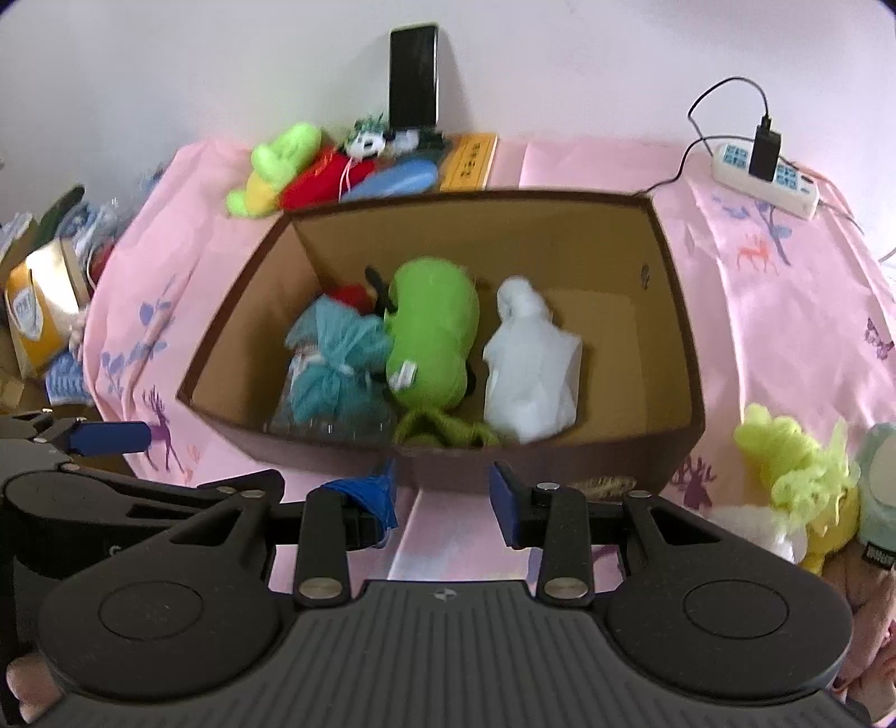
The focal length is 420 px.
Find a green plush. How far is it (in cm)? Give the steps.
Location: (434, 322)
Edges: (388, 332), (475, 334)
Size in the image = sqrt((475 - 388)^2 + (334 - 332)^2) = 87 px
Actual size: about 6.6 cm
Distance from the camera = focal length * actual size / size in the image = 420 * 6.6 / 87 = 31.9 cm
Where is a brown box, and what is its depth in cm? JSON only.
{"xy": [592, 251], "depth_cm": 33.3}
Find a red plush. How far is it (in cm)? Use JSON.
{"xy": [318, 183], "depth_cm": 52.3}
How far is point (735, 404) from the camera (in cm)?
27.7
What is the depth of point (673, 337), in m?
0.23
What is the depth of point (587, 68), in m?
0.45
